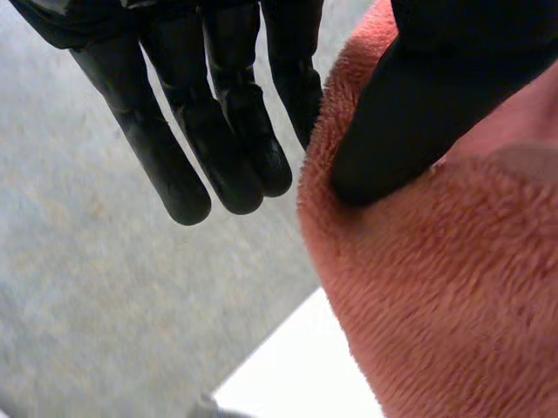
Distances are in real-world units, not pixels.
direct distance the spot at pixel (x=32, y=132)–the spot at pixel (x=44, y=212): 5.4 inches
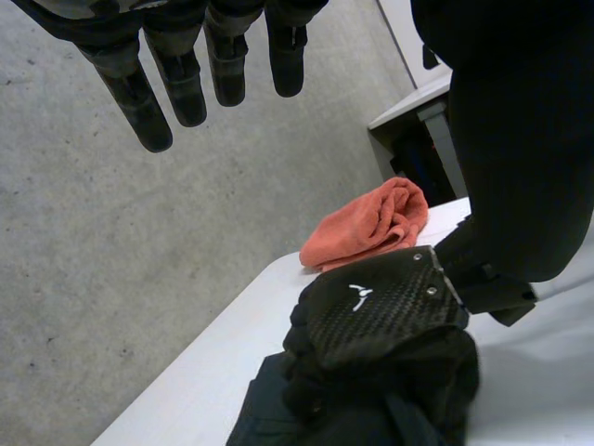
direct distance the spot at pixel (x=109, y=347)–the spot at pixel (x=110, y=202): 10.4 inches
